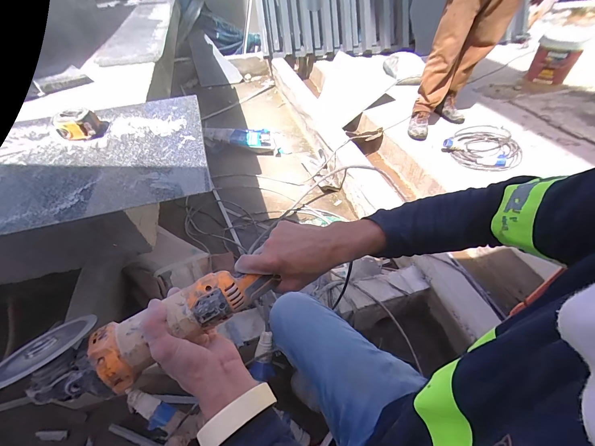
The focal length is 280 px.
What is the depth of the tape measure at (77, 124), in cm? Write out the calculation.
Opposite edges: (52, 123), (103, 124)
Actual size: about 9.8 cm
Size in pixels = sqrt((103 - 52)^2 + (124 - 123)^2) = 51 px
Depth = focal length * actual size / size in pixels = 280 * 9.8 / 51 = 53.8 cm
